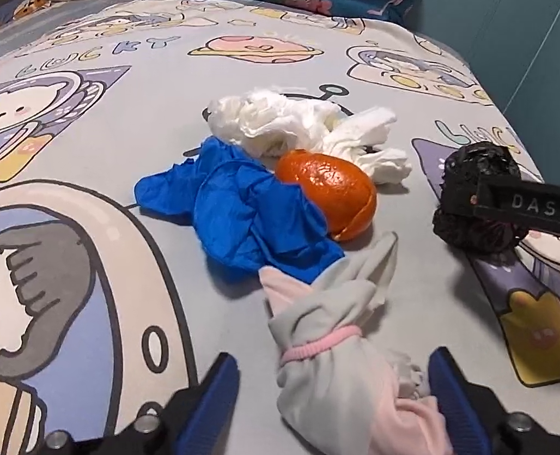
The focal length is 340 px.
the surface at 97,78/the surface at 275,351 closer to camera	the surface at 275,351
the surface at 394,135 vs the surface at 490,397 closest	the surface at 490,397
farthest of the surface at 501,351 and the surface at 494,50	the surface at 494,50
